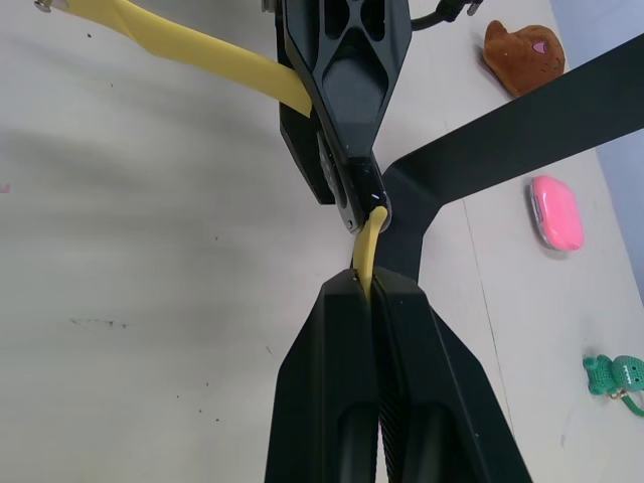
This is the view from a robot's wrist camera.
What distance is the spot at pixel (529, 58) from the camera at?
Somewhere near 41 cm.
Find the depth of the spot at pixel (489, 184).
The spot at pixel (489, 184) sits about 24 cm away.
From this vantage point, how far off is the spot at pixel (486, 268)?
I'd say 31 cm.
Could you estimate how far the spot at pixel (187, 265) is from the camera?
Roughly 17 cm from the viewpoint.
Of the two, the spot at pixel (417, 229) and the spot at pixel (341, 91), which one is farther back?
That would be the spot at pixel (417, 229).
how far away is the spot at pixel (197, 283) from the camera in this shot
Around 17 cm.
